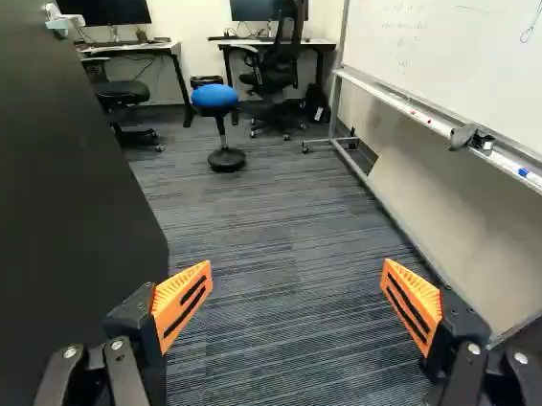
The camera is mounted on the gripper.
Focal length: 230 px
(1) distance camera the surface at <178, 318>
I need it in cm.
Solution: 14.4 centimeters
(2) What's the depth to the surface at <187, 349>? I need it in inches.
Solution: 35.2 inches
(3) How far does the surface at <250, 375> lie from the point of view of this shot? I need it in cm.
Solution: 80.4 centimeters
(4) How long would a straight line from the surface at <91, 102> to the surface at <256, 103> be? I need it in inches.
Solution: 105.1 inches
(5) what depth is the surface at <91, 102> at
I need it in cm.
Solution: 81.1 centimeters
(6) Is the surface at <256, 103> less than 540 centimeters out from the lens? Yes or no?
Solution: Yes
